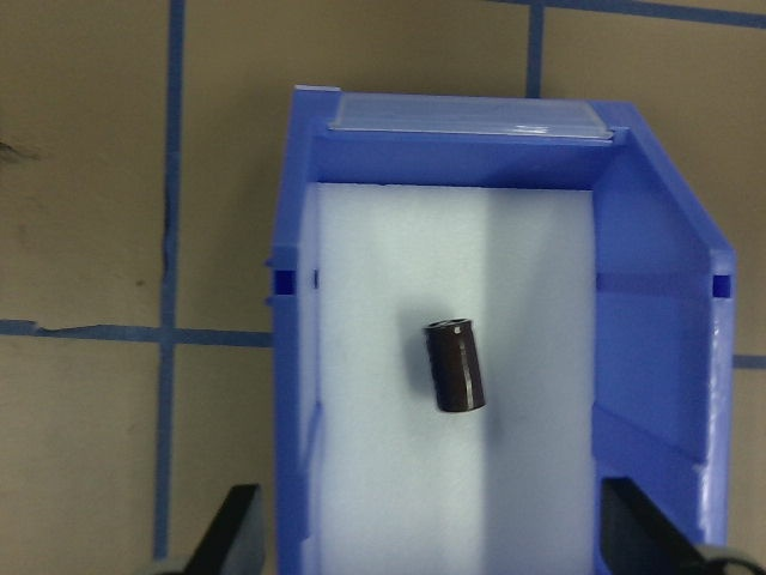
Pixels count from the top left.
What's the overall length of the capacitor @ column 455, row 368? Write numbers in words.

six centimetres

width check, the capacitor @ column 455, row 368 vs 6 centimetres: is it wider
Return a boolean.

false

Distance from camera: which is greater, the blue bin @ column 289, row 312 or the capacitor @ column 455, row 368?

the capacitor

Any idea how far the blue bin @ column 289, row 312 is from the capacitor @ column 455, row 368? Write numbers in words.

thirteen centimetres

